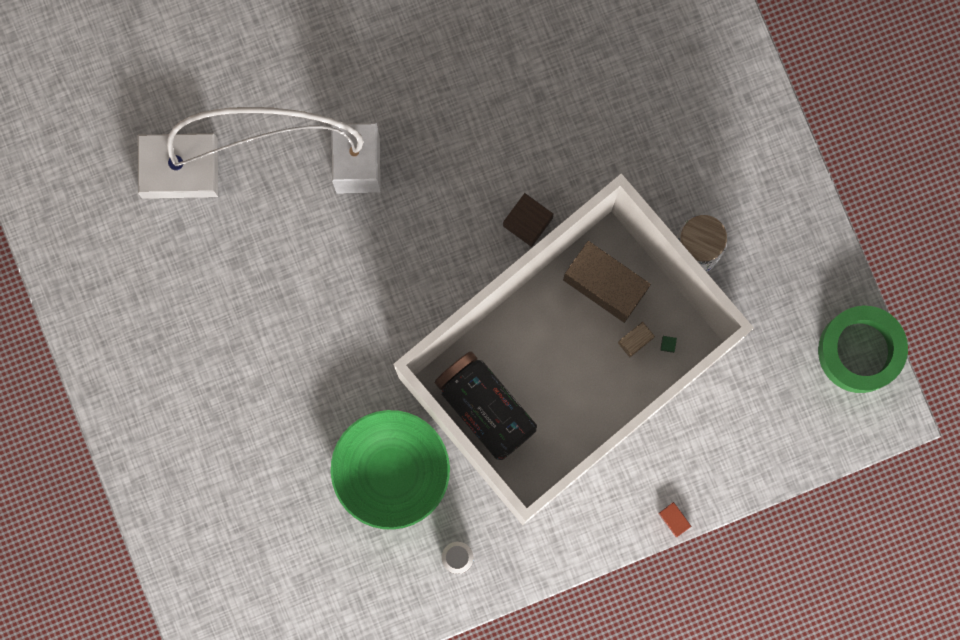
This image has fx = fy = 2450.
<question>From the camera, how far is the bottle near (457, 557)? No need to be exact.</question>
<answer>Approx. 3.2 m</answer>
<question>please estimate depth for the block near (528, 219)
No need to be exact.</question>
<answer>Approx. 3.3 m</answer>
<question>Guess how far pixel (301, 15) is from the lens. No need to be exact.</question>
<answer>Approx. 3.4 m</answer>
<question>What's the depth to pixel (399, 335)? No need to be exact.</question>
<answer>Approx. 3.3 m</answer>
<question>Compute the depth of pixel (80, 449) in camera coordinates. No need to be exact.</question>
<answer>Approx. 3.9 m</answer>
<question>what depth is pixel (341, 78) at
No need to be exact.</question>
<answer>Approx. 3.4 m</answer>
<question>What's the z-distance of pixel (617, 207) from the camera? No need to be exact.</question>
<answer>Approx. 3.3 m</answer>
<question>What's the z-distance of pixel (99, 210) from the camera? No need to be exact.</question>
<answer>Approx. 3.3 m</answer>
